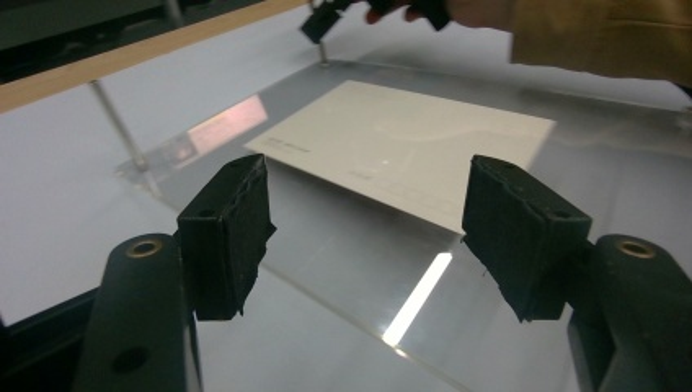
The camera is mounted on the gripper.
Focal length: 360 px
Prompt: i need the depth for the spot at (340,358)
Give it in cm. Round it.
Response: Roughly 18 centimeters.

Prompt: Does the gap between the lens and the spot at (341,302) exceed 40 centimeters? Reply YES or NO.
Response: NO

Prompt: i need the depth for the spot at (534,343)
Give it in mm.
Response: That's 186 millimeters.

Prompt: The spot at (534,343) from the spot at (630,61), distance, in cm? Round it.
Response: My estimate is 26 centimeters.

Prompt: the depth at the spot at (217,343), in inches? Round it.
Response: The depth is 7 inches.

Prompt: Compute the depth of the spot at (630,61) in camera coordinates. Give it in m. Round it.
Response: The depth is 0.29 meters.

